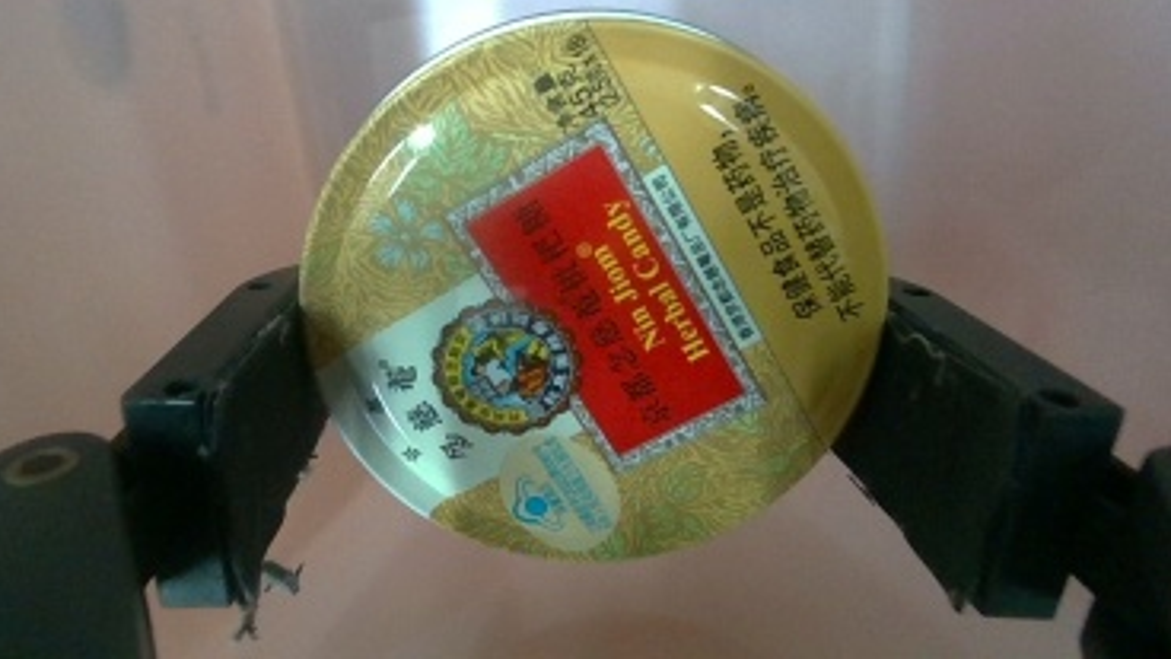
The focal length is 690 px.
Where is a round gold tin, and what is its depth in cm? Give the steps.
Location: (593, 269)
Opposite edges: (342, 163), (849, 416)
Span in the image = √((849 - 342)² + (416 - 163)²) = 567 px
Actual span ≈ 6.8 cm
Distance from the camera = focal length · actual span / span in the image = 690 · 6.8 / 567 = 8.3 cm
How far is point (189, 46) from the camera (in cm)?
16.8
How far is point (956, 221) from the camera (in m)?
0.17
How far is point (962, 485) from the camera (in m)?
0.07
